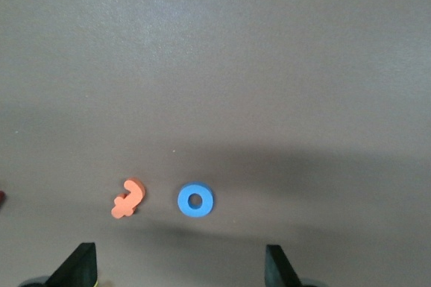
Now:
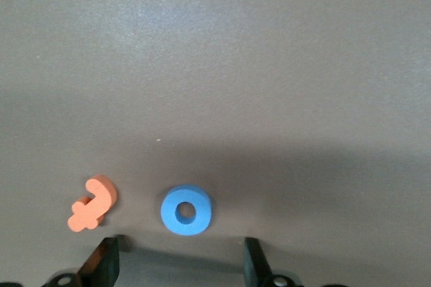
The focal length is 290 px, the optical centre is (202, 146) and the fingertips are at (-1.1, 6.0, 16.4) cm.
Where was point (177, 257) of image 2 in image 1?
[190, 233]
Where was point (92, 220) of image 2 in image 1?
[129, 209]
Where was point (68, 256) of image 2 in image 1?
[112, 236]
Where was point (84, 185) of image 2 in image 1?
[122, 185]
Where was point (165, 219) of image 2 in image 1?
[180, 206]
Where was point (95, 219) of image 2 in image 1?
[130, 209]
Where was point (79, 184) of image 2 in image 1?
[118, 184]
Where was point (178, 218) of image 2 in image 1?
[190, 205]
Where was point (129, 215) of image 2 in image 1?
[154, 204]
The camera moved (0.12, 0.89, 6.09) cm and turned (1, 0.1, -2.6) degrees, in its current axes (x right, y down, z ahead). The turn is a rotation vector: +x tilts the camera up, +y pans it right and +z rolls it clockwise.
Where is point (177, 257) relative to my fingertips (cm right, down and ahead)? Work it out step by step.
In image 1: (190, 233)
Lens distortion: small
Without the rotation = (190, 233) rotated by (-1, -0.1, 2.6) degrees = (185, 238)
Disparity in y = 238 − 257 = -19 px
Pixels from centre = 238 − 146 = 92 px
Depth = (focal length × move down − pixels from centre × move ahead) ÷ disparity = (290 × 0.89 − 92 × 6.09) ÷ (-19) = (258.1 − 560.28) ÷ (-19) = -302.18 ÷ (-19) = 15.9 cm
Right of the camera = (x − centre x) × depth ÷ focal length = (177 − 202) × 15.9 ÷ 290 = -1.4 cm
Down from the camera = (y − centre y) × depth ÷ focal length = (257 − 146) × 15.9 ÷ 290 = 6.1 cm
From the fingertips = (right, down, depth) − fingertips = (-1.4, 6.1, 15.9) − (-1.1, 6.0, 16.4) = (-0.3, 0.1, -0.5) cm
Between the fingers? yes
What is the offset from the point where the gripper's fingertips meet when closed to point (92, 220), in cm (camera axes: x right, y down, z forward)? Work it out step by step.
In image 1: (129, 209)
Lens distortion: small
Without the rotation = (129, 209) rotated by (-1, -0.1, 2.6) degrees = (125, 211)
Disparity in x = 125 − 92 = 33 px
Pixels from centre = 125 − 202 = -77 px
Depth = (focal length × move right − pixels from centre × move ahead) ÷ disparity = (290 × 0.12 − (-77) × 6.09) ÷ 33 = (34.8 − (-468.93)) ÷ 33 = 503.73 ÷ 33 = 15.3 cm
Right of the camera = (x − centre x) × depth ÷ focal length = (92 − 202) × 15.3 ÷ 290 = -5.8 cm
Down from the camera = (y − centre y) × depth ÷ focal length = (220 − 146) × 15.3 ÷ 290 = 3.9 cm
From the fingertips = (right, down, depth) − fingertips = (-5.8, 3.9, 15.3) − (-1.1, 6.0, 16.4) = (-4.7, -2.1, -1.1) cm
Between the fingers? no
